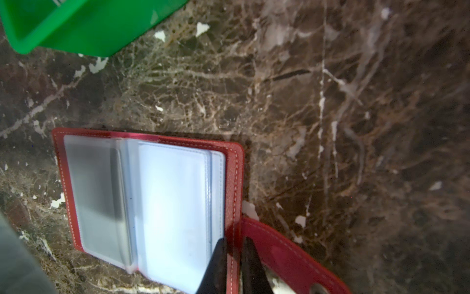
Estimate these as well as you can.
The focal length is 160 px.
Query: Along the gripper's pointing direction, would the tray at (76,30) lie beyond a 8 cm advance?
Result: nope
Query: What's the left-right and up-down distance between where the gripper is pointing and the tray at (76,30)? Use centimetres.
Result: 7.6 cm left, 10.1 cm up
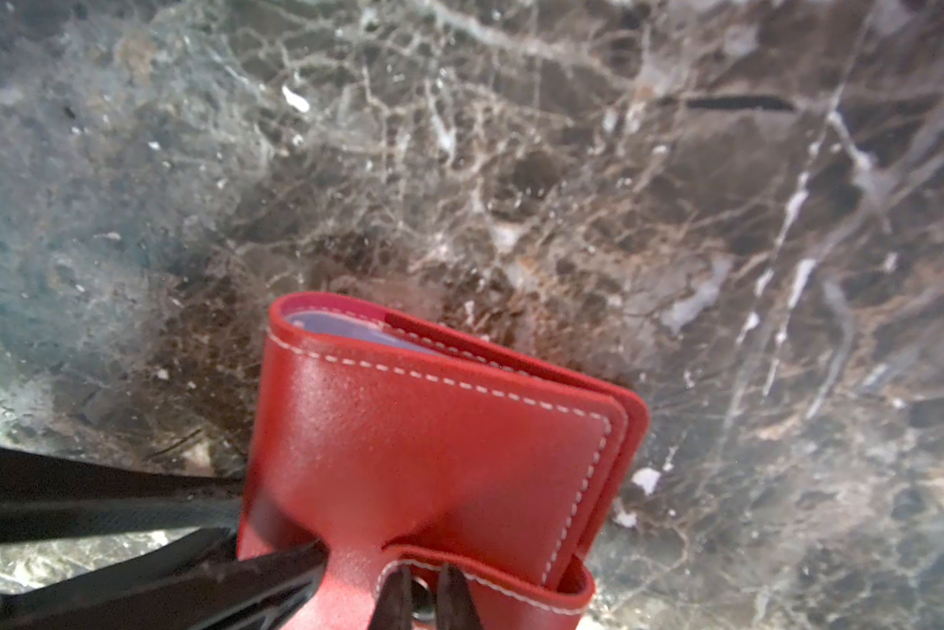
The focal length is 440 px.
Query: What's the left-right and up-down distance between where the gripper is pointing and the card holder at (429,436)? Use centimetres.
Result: 0.3 cm right, 3.5 cm up
